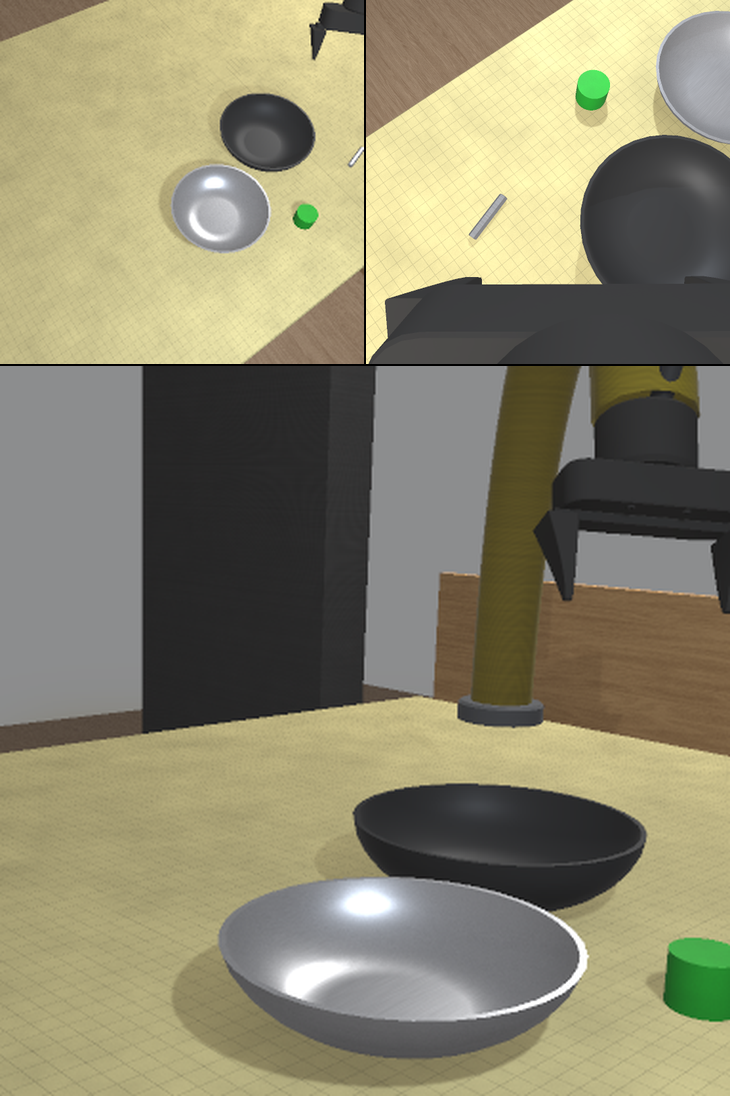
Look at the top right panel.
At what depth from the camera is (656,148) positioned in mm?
312

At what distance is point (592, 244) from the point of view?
0.293 m

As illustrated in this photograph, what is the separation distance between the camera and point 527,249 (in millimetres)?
315

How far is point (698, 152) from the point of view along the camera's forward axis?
0.306 meters

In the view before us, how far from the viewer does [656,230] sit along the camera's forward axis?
1.037 feet

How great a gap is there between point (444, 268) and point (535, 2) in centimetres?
144.8

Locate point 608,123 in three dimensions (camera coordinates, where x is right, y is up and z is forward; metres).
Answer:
(0.064, 0.063, 0.350)

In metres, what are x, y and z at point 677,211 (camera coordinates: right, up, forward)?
(0.127, -0.029, 0.321)

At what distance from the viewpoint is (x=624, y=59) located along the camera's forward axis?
0.371 meters

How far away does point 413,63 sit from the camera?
54.17 inches

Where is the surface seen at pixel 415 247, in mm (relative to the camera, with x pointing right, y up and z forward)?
(-125, -62, 315)

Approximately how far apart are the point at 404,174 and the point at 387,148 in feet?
0.111

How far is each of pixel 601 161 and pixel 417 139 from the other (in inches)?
7.53

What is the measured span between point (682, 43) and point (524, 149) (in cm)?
20.9

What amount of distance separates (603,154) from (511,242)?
12.8cm

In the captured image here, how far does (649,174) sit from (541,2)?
1.387 m

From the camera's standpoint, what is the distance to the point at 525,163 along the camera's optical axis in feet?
1.108

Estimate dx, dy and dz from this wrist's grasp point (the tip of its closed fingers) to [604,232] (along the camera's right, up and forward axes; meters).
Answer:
(0.038, -0.001, 0.157)

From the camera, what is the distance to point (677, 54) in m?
0.358
